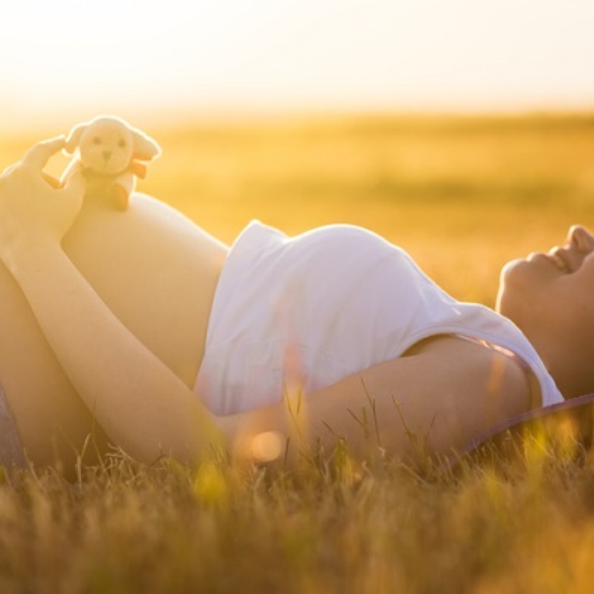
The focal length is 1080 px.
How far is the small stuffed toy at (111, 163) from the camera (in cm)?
286.9
